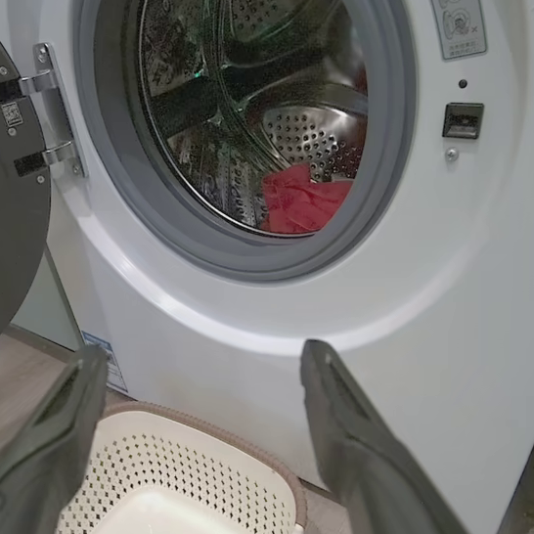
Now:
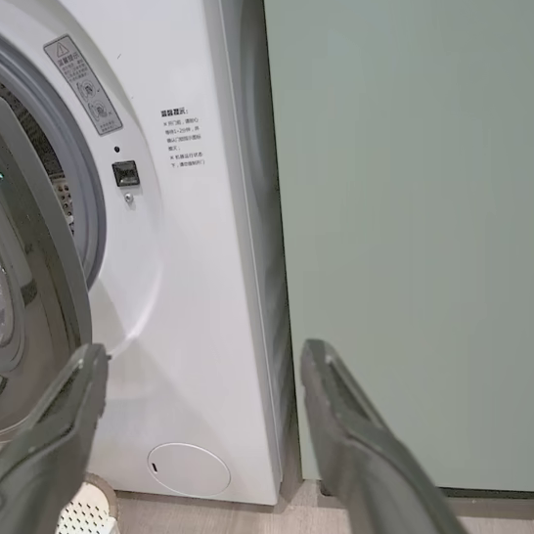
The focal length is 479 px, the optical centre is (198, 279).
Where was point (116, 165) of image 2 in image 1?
[452, 107]
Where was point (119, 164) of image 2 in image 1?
[457, 106]
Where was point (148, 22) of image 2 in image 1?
out of view
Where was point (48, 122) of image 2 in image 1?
[371, 35]
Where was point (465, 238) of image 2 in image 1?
out of view
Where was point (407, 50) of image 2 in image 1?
out of view
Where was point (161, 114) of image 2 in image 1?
out of view
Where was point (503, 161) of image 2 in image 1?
out of view
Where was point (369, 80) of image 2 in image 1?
out of view
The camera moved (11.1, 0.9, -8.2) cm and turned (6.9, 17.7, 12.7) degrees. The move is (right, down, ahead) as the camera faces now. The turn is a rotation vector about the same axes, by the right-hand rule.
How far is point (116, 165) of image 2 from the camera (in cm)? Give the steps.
Match in image 1: (452, 107)
Lens distortion: small
Corrected for the turn = (452, 107) rotated by (-6.9, -17.7, -12.7) degrees = (249, 153)
Disparity in x = 249 - 116 = 133 px
Pixels from centre = 249 - 198 = 51 px
Depth = (focal length * move right - pixels from centre * move ahead) / disparity = (479 * 11.1 - 51 * (-8.2)) / 133 = (5316.9 - (-418.2)) / 133 = 5735.1 / 133 = 43.1 cm
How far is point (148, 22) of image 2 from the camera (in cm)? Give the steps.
Match in image 1: out of view, so can't triangulate
Depth ≈ 34.2 cm
